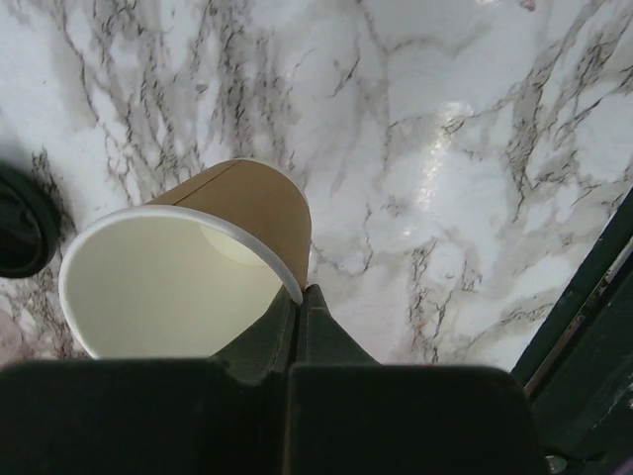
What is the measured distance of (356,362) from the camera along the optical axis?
0.076m

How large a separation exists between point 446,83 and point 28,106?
0.837 ft

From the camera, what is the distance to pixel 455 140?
235mm

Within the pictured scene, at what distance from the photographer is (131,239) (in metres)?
0.143

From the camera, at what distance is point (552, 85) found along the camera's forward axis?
0.712 ft

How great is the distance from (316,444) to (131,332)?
139mm

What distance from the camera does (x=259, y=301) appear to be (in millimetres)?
187

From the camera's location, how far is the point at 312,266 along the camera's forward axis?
0.286 metres

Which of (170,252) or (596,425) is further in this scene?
(596,425)

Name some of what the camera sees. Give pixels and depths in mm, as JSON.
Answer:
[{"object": "black lid", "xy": [19, 222], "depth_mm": 276}, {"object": "takeout coffee cup", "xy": [252, 208], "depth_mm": 137}]

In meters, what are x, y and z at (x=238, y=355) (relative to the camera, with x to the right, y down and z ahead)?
(-0.016, 0.023, 0.079)

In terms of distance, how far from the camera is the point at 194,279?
0.179 meters

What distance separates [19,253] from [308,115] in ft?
0.766

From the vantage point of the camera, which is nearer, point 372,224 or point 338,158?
point 338,158

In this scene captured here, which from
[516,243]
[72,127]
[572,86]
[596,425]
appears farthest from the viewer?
[596,425]

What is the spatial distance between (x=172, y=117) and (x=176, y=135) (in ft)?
0.036

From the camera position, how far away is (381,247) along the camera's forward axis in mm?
275

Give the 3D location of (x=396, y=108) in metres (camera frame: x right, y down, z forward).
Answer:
(0.045, -0.079, 0.228)
